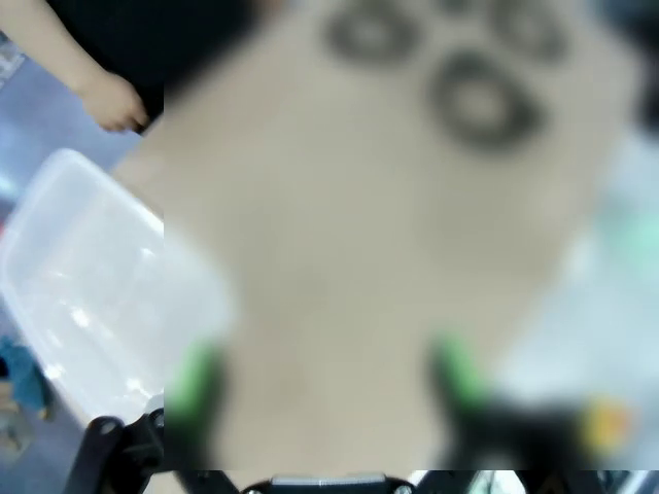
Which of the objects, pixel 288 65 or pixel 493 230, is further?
pixel 288 65

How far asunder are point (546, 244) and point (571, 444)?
43.3 centimetres

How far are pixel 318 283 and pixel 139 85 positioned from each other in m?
0.471

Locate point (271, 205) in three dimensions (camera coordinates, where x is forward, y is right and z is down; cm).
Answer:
(47.0, -7.4, -6.2)

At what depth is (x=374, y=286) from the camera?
43.9cm

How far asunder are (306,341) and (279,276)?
84mm

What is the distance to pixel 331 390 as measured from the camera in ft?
1.352

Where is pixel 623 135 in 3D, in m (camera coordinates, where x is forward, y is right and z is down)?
(0.477, 0.504, -0.203)

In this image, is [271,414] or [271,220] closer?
[271,414]

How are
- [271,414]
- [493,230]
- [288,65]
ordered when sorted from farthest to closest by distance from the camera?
[288,65] → [493,230] → [271,414]

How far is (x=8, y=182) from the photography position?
154.2cm

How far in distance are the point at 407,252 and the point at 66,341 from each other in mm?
450

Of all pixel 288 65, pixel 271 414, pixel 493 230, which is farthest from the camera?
pixel 288 65

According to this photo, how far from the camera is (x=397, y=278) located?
1.445ft

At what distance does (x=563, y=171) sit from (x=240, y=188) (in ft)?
1.511

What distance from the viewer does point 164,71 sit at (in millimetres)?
552

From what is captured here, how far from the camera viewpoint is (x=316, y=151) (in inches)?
19.13

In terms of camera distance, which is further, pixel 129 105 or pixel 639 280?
pixel 639 280

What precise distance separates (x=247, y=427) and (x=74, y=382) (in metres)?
0.206

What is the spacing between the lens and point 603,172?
0.462m

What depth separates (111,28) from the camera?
447 mm

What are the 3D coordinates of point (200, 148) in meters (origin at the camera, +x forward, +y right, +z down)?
(0.498, -0.184, -0.150)

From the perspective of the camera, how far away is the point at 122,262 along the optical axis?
0.451 meters
